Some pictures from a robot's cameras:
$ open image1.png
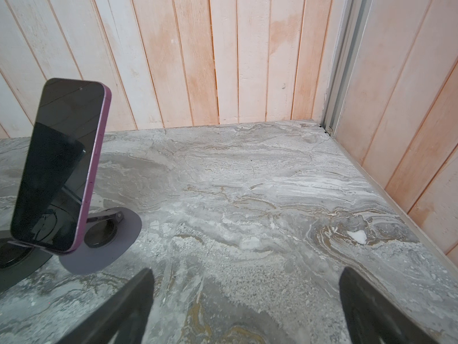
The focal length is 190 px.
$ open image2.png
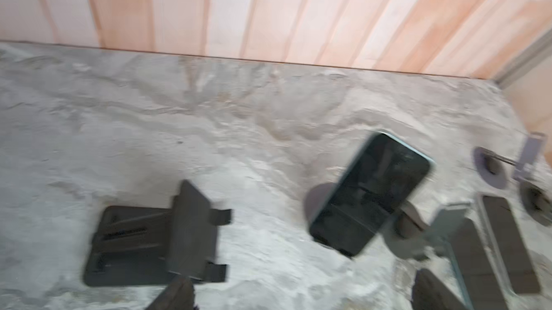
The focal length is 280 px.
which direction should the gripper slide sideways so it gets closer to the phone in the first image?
left
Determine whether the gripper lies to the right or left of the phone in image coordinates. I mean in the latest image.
left
